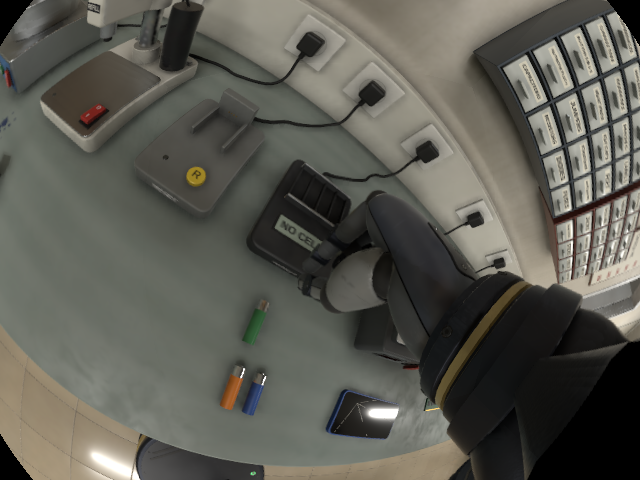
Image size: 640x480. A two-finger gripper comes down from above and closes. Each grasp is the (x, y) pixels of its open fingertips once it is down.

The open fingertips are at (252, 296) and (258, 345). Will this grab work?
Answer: No

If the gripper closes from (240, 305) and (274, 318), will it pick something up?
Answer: Yes

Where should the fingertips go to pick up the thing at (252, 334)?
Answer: [[240, 314], [269, 328]]

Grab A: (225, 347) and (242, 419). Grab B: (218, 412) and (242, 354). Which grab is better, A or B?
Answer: B

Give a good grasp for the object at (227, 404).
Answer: [[223, 412], [241, 357]]

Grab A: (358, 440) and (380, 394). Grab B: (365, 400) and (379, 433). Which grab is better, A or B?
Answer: A

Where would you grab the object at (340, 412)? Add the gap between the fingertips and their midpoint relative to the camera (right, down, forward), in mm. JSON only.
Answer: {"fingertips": [[355, 442], [376, 391]], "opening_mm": 90, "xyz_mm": [70, 268, 262]}

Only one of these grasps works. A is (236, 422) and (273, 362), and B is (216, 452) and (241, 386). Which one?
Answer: A

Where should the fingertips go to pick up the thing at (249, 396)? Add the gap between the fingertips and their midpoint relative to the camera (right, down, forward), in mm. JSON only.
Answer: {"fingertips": [[241, 426], [267, 356]], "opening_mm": 90, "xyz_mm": [-71, 163, 196]}

